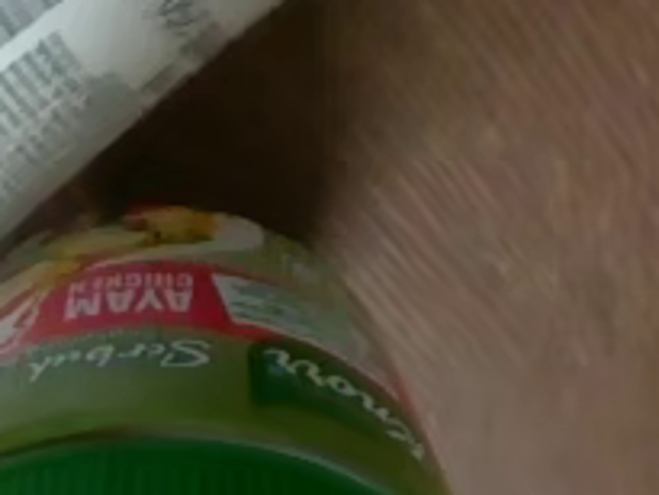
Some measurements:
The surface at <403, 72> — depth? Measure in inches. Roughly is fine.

7 inches

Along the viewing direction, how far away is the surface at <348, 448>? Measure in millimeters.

94 millimeters

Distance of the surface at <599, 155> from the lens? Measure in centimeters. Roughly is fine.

18 centimeters

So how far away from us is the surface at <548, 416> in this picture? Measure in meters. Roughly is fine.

0.19 meters

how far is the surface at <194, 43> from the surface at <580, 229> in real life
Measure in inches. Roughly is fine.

3 inches

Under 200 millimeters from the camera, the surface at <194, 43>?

yes

